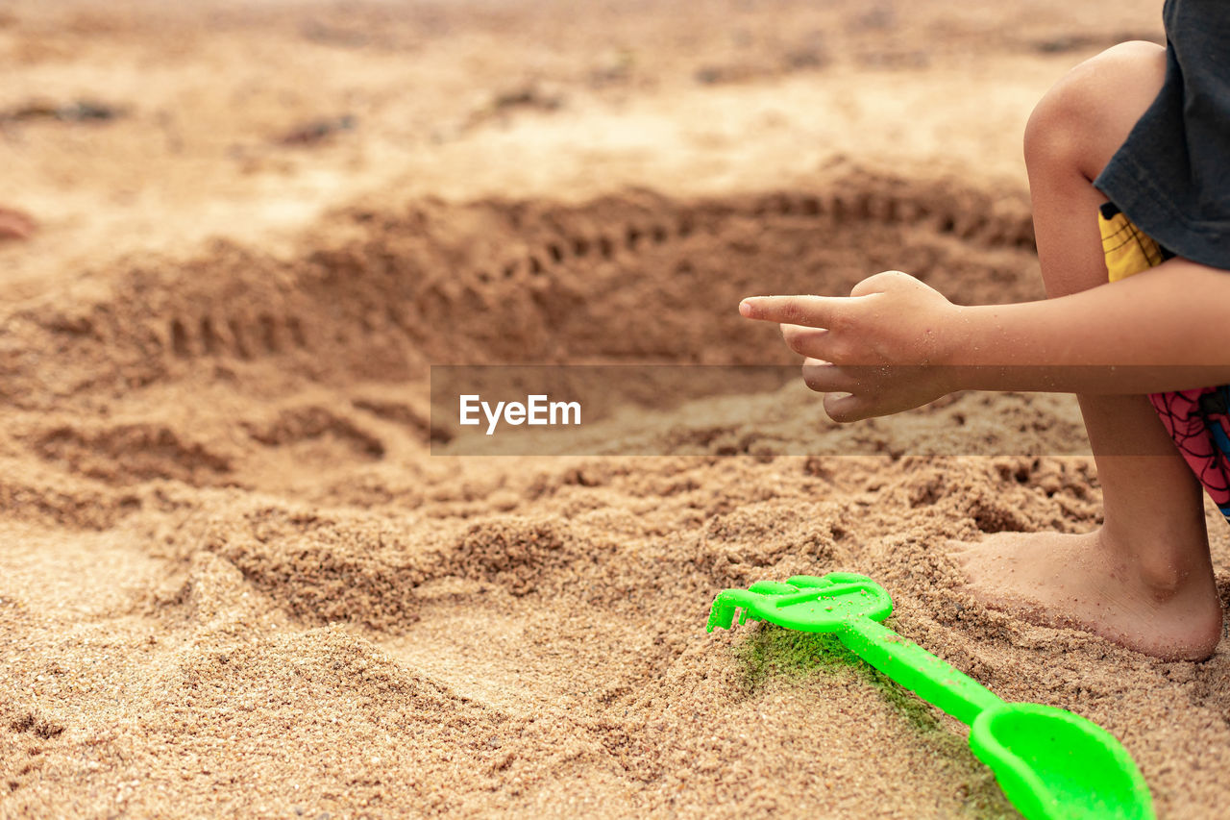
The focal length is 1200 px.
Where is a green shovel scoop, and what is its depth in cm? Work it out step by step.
Pixel: (996, 728)
Edge pixels: (753, 583), (1151, 816)
Span in pixels = √((1151 - 753)² + (816 - 583)²) = 461 px
Real span ≈ 24.0 cm
Distance from the camera = focal length × real span / span in pixels = 1200 × 24.0 / 461 = 62.5 cm
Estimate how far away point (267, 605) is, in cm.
84.0
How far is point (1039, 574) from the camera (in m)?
0.779
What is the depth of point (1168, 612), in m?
0.736
